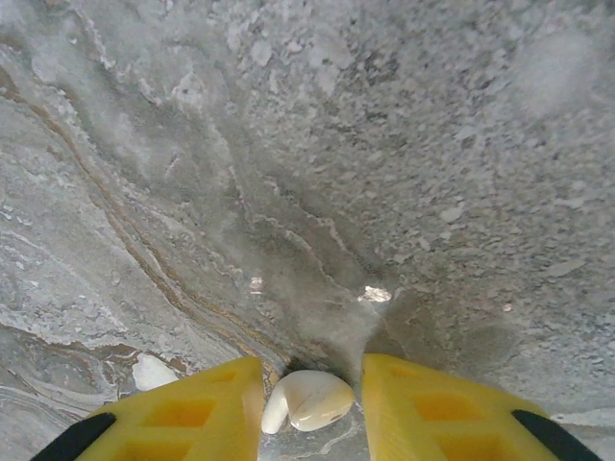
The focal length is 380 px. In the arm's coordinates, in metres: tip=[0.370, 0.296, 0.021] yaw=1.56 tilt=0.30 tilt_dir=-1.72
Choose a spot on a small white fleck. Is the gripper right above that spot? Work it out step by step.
Small white fleck: at (152, 371)
Spot straight below the gripper: (313, 372)
Error right in the image ≈ -0.054 m
Error up in the image ≈ -0.018 m
Image right, in the arm's axes = (cos(yaw), sin(yaw)) = (cos(1.56), sin(1.56)) = (0.011, 1.000)
Image up, in the arm's axes = (-sin(yaw), cos(yaw)) = (-1.000, 0.011)
Move = error right × image right + error up × image up = -0.054 × (0.011, 1.000) + (-0.018) × (-1.000, 0.011) = (0.017, -0.054) m
New position = tip + move = (0.370, 0.296) + (0.017, -0.054) = (0.387, 0.242) m
Length of the move = √(0.017² + (-0.054)²) = 0.057 m
Lined up (within 0.02 m)? 0.057 ≥ 0.02, so no
